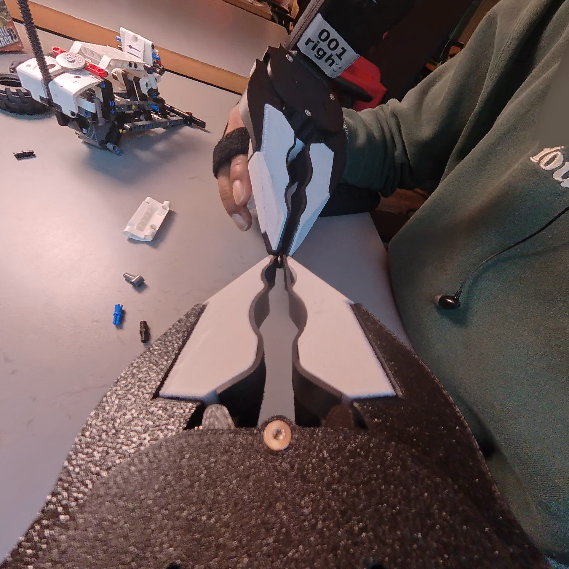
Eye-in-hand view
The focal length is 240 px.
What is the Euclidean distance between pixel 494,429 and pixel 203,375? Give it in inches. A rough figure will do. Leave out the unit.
9
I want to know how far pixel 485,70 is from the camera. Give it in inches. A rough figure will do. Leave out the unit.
10
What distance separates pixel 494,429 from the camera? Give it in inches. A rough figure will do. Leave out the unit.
7
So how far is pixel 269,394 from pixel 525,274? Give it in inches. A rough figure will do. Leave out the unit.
9
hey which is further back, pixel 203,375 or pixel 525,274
pixel 525,274
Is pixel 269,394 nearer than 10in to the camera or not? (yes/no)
yes
